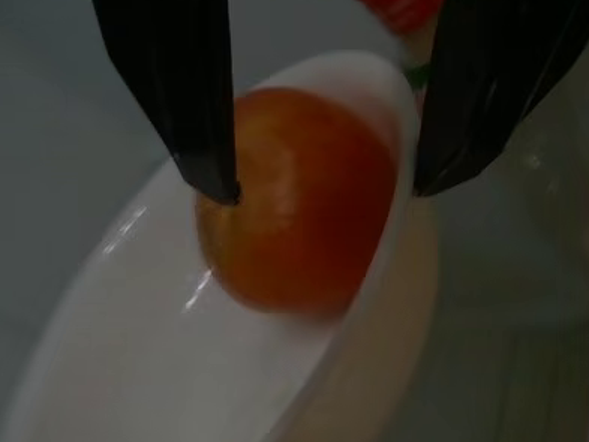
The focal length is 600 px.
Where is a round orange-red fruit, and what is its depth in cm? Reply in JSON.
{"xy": [291, 198], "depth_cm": 13.0}
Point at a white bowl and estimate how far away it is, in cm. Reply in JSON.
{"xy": [194, 400], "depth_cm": 20.1}
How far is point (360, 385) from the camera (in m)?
0.108
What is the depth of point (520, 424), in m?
0.371
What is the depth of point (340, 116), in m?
0.137
